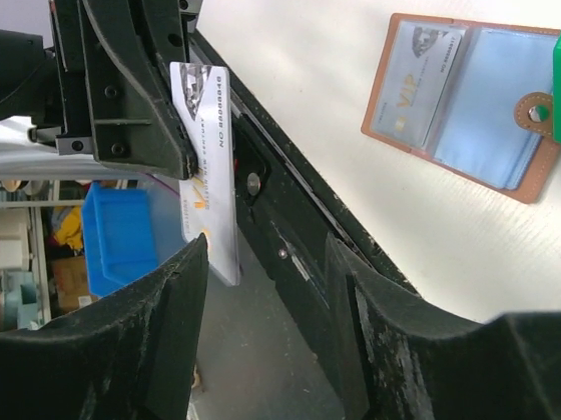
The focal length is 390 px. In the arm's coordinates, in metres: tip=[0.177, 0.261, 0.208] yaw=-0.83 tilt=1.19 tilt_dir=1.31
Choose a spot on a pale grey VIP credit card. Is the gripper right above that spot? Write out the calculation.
Pale grey VIP credit card: pixel (425, 46)
Spot straight below the gripper: (506, 223)
Offset right in the picture ~ -0.050 m
Offset up in the picture ~ 0.135 m
Picture right, in the arm's axes = (cos(yaw), sin(yaw)) = (cos(-0.83), sin(-0.83)) = (0.675, -0.738)
Picture up, in the arm's axes = (-sin(yaw), cos(yaw)) = (0.738, 0.675)
Move = offset right * picture right + offset up * picture up = -0.050 * (0.675, -0.738) + 0.135 * (0.738, 0.675) = (0.066, 0.128) m
Target = tip + move = (0.177, 0.261) + (0.066, 0.128) = (0.243, 0.389) m
Distance to move = sqrt(0.066**2 + 0.128**2) = 0.144 m
Lined up (within 0.02 m)? 0.144 >= 0.02, so no
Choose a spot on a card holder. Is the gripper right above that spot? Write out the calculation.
Card holder: pixel (452, 80)
Spot straight below the gripper: (506, 223)
Offset right in the picture ~ -0.030 m
Offset up in the picture ~ 0.103 m
Picture right, in the arm's axes = (cos(yaw), sin(yaw)) = (cos(-0.83), sin(-0.83)) = (0.675, -0.738)
Picture up, in the arm's axes = (-sin(yaw), cos(yaw)) = (0.738, 0.675)
Move = offset right * picture right + offset up * picture up = -0.030 * (0.675, -0.738) + 0.103 * (0.738, 0.675) = (0.056, 0.092) m
Target = tip + move = (0.177, 0.261) + (0.056, 0.092) = (0.233, 0.353) m
Distance to move = sqrt(0.056**2 + 0.092**2) = 0.108 m
Lined up (within 0.02 m)? 0.108 >= 0.02, so no
